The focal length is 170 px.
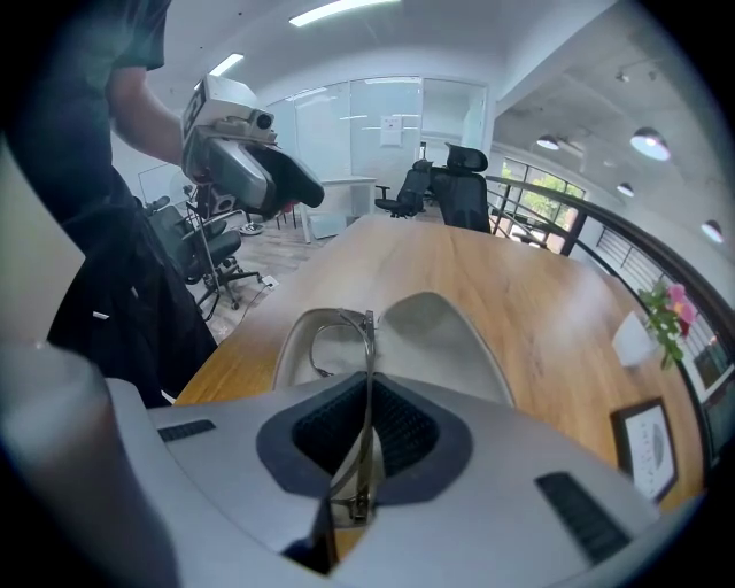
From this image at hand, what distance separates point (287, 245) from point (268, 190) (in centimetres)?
244.2

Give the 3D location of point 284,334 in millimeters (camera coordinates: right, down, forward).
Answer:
(-98, 49, 182)

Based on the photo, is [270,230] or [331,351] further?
[270,230]

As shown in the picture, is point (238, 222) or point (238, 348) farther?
point (238, 222)

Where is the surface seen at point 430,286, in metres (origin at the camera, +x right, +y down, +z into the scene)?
(0.088, -0.008, 0.249)

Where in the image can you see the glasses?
[343, 334]

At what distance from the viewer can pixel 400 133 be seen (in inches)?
83.38

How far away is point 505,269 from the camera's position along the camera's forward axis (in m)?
0.29

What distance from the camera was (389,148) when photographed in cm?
229.6

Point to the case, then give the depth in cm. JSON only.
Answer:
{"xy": [442, 334], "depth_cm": 14.5}

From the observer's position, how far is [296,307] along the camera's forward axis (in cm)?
21.5

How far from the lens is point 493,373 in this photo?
4.03 inches

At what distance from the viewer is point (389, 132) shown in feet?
7.02

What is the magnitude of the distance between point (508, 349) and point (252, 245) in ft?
9.83

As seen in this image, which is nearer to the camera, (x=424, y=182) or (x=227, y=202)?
(x=227, y=202)

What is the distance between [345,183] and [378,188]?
32.07 inches

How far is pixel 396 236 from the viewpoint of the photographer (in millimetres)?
393

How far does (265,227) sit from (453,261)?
3.53 meters

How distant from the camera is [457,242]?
374 millimetres
